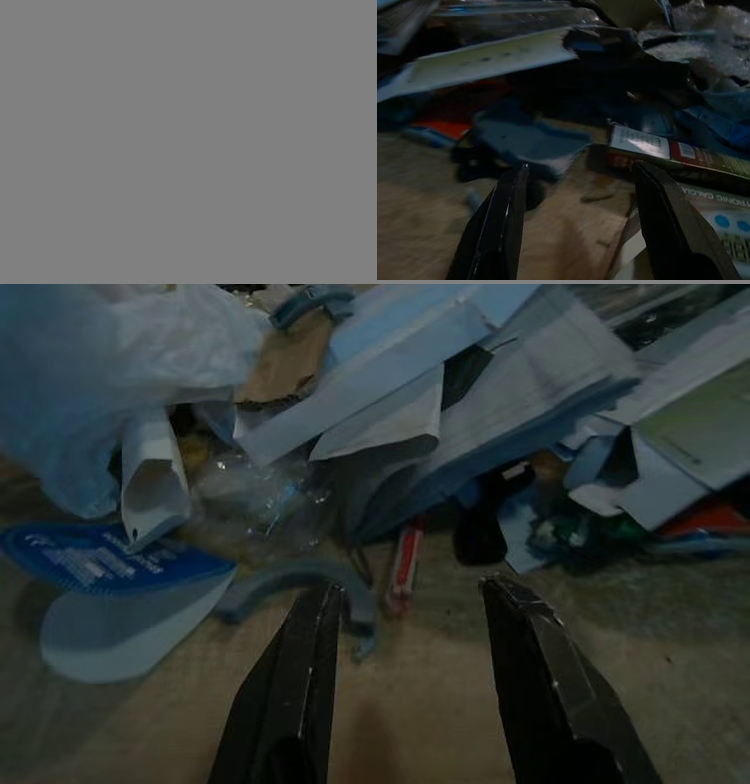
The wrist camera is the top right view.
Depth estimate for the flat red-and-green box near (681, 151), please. 18.3 centimetres.
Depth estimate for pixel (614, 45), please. 21.4 centimetres.
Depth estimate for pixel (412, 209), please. 15.9 centimetres.
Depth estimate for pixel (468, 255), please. 6.9 centimetres.
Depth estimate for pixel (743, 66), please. 20.2 centimetres.
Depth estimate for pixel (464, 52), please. 21.0 centimetres.
